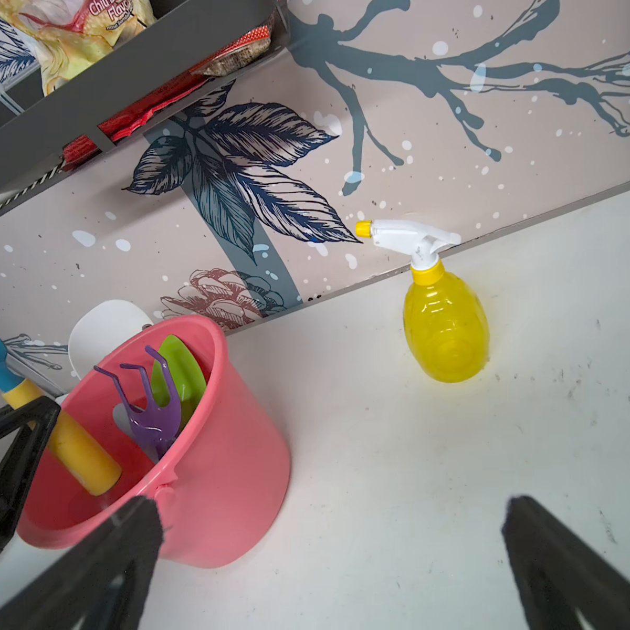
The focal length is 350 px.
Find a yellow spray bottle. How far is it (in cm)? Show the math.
Pixel: (445, 327)
Edge pixels: (399, 219), (475, 375)
Size in the image = √((475 − 399)² + (375 − 219)²) = 174 px
Physical size ≈ 18.3 cm
Depth = focal length × physical size ÷ size in the image = 350 × 18.3 ÷ 174 = 36.8 cm
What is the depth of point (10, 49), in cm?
43.7
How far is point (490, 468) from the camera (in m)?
0.333
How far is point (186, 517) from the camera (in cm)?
28.9
